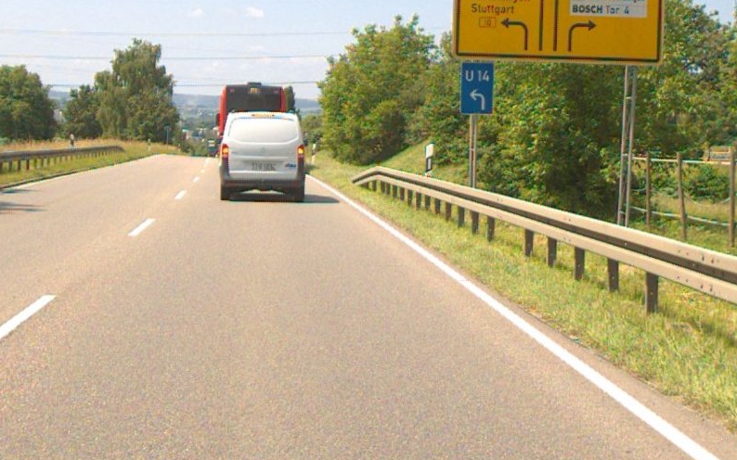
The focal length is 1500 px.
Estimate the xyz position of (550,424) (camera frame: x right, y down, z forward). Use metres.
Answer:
(0.97, 0.98, 8.10)

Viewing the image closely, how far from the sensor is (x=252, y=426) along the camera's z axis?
8.01 m

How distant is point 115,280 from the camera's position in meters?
15.1

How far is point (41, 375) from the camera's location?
9.33 metres

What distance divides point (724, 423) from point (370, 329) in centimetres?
399

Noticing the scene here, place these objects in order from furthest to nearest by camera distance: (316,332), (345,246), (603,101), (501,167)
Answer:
(501,167) > (603,101) > (345,246) > (316,332)

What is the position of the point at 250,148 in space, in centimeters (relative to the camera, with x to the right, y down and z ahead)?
(-250, -163, 3158)

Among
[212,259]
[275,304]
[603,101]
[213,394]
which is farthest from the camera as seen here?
[603,101]

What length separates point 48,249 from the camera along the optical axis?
1885 cm

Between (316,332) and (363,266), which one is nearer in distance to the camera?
(316,332)

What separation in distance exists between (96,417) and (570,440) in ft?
8.24

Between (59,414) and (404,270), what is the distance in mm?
8807

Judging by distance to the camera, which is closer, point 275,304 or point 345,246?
point 275,304

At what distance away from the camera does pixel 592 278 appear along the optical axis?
15.0 meters

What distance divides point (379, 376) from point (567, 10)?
18.2 m

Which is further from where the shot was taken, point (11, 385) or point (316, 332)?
point (316, 332)

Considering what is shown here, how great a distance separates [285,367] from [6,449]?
285 centimetres

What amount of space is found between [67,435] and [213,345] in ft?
10.6

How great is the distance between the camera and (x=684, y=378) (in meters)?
9.25

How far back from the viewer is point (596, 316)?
1181 centimetres

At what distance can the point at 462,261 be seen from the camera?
17528 millimetres

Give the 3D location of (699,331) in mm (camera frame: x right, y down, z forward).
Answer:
(2453, 713, 11322)

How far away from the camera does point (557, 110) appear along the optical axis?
3441 centimetres
